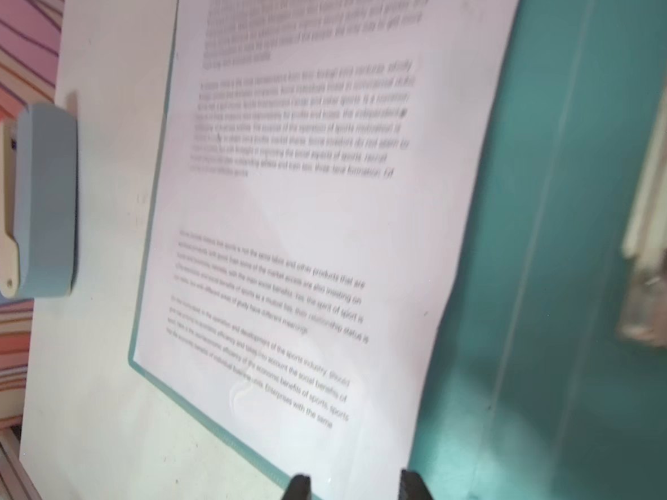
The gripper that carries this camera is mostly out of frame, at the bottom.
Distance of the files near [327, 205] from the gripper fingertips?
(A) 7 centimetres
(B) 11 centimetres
B
